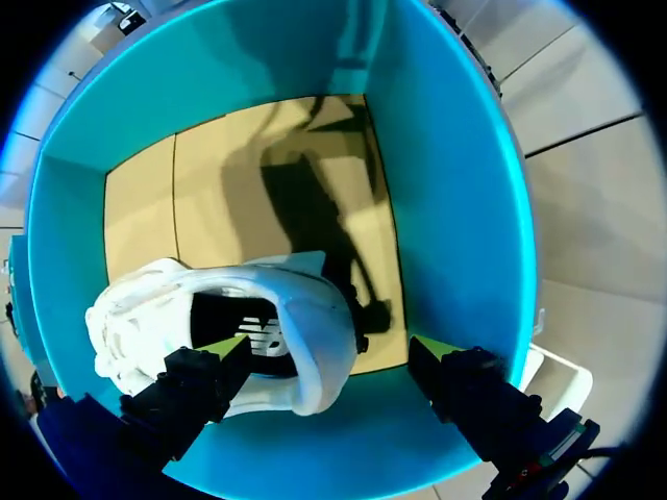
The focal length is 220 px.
How far away from the viewer does the spot at pixel <279, 255> sit?
Approx. 187mm

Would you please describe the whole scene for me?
A wrist-mounted camera looks down into a teal box with a tan bottom, where a white shoe with a black insole bearing a New Balance logo is lying. Two dark gripper fingers with yellow-green parts reach in from the lower edge, and a shadow falls across the bottom of the box. Pale floor tiles surround the box.

I want to know how far the teal shoebox at <465, 208> is from the spot at pixel <496, 223>.
Approx. 22mm

How far away does the spot at pixel <249, 154> sit from the point where this was shot?
Approx. 184mm

Which lies at the greater depth: the teal shoebox at <465, 208> or the spot at pixel <334, 202>?
The spot at pixel <334, 202>

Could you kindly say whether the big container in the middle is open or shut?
It is open at the top, so its inside can be seen.

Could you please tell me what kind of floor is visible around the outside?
The floor is covered in pale tiles with dark lines between them.

